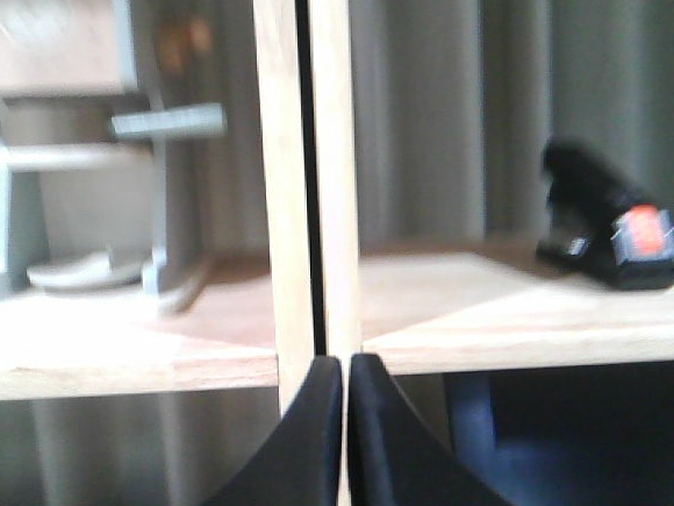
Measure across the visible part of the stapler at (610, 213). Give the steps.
Physical span ≈ 6.7 cm
Edge pixels: (586, 273), (624, 181)
Apparent span = √((624 − 586)² + (273 − 181)²) = 100 px
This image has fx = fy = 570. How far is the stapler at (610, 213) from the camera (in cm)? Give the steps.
Depth = focal length × physical span / apparent span = 570 × 6.7 / 100 = 38.2 cm
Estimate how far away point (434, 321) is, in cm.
30.8
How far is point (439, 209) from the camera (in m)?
0.67
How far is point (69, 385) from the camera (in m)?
0.28
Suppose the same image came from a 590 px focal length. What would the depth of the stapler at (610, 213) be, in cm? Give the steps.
Depth = focal length × physical span / apparent span = 590 × 6.7 / 100 = 39.5 cm
